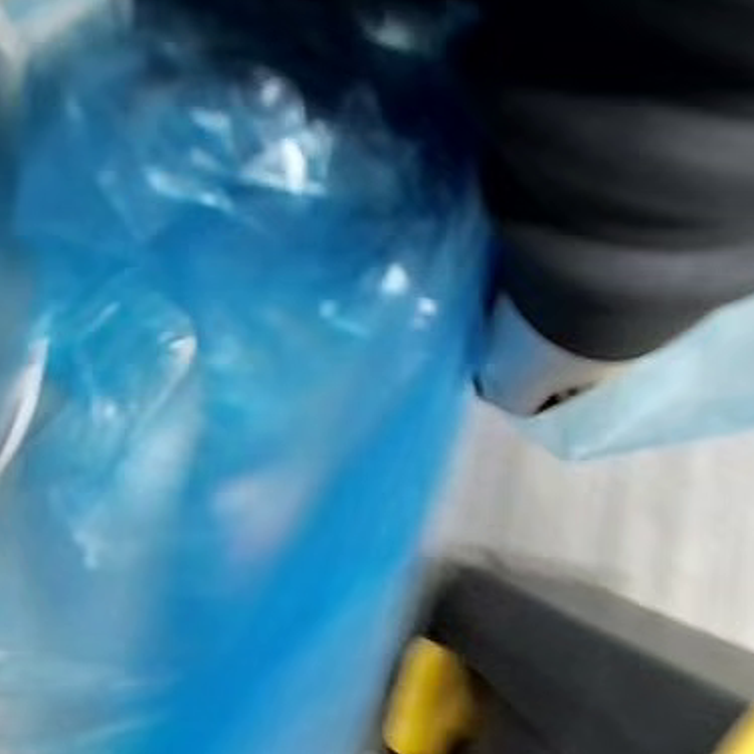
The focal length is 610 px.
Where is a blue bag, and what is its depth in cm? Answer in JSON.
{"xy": [224, 433], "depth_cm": 7.4}
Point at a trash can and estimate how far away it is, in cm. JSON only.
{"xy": [644, 732], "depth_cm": 42.3}
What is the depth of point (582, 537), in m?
0.804
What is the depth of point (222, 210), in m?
0.070
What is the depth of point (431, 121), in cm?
7.0
